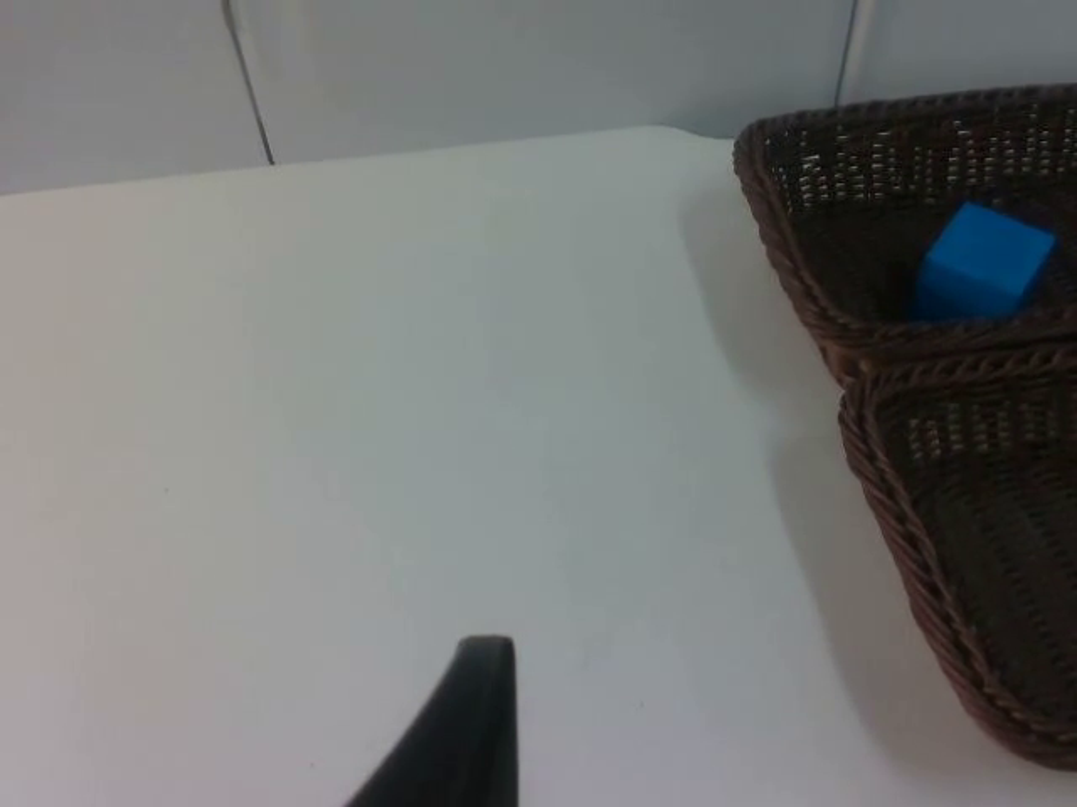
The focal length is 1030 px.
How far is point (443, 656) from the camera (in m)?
0.46
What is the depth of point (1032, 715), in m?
0.36
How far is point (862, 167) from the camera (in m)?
0.61
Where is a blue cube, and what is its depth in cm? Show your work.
Position in the image: (981, 263)
Edges: (924, 253), (1028, 294)
Apparent span = sqrt((1028 - 924)^2 + (294 - 253)^2) = 112 px
Actual span: about 5.3 cm
Distance = focal length * actual span / apparent span = 1030 * 5.3 / 112 = 48.7 cm
